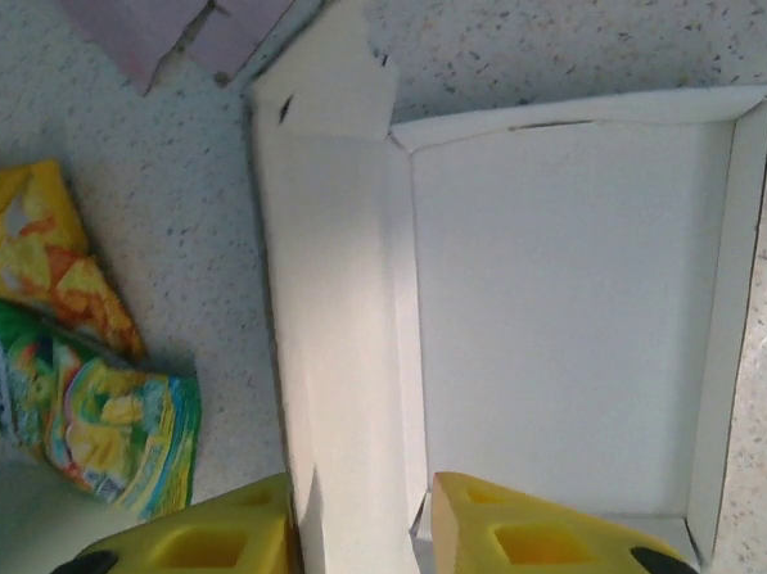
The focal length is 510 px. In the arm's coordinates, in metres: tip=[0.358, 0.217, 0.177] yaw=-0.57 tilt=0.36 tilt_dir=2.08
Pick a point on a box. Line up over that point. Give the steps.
Box: at (510, 288)
Where the gripper would land: (475, 291)
Offset right in the image: about 0.016 m
Offset up in the image: about 0.002 m
Image right, in the arm's axes = (cos(yaw), sin(yaw)) = (cos(-0.57), sin(-0.57)) = (0.842, -0.540)
Image up, in the arm's axes = (-sin(yaw), cos(yaw)) = (0.540, 0.842)
Move = offset right * image right + offset up * image up = 0.016 * (0.842, -0.540) + 0.002 * (0.540, 0.842) = (0.015, -0.007) m
Goal = tip + move = (0.358, 0.217) + (0.015, -0.007) = (0.373, 0.210) m
Length of the move = sqrt(0.015^2 + (-0.007)^2) = 0.017 m
Lined up to begin with (within 0.02 m)? 0.017 < 0.02, so yes
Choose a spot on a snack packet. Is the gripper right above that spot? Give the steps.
Snack packet: at (117, 429)
Where the gripper would land: (475, 291)
Offset right in the image: about -0.201 m
Offset up in the image: about -0.089 m
Image right, in the arm's axes = (cos(yaw), sin(yaw)) = (cos(-0.57), sin(-0.57)) = (0.842, -0.540)
Image up, in the arm's axes = (-sin(yaw), cos(yaw)) = (0.540, 0.842)
Move = offset right * image right + offset up * image up = -0.201 * (0.842, -0.540) + (-0.089) * (0.540, 0.842) = (-0.217, 0.034) m
Goal = tip + move = (0.358, 0.217) + (-0.217, 0.034) = (0.141, 0.251) m
Length of the move = sqrt((-0.217)^2 + 0.034^2) = 0.220 m
Lined up (within 0.02 m)? 0.220 >= 0.02, so no
